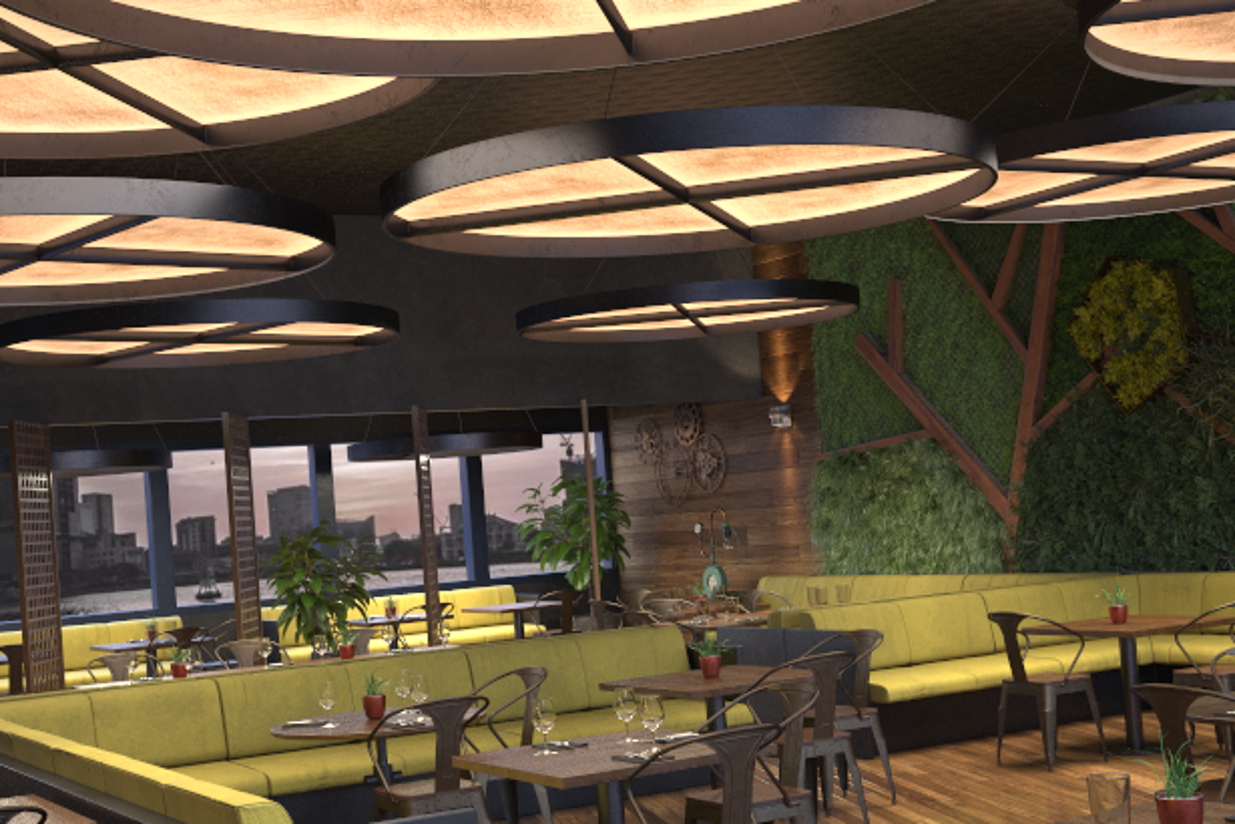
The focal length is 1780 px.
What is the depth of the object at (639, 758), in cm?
643.5
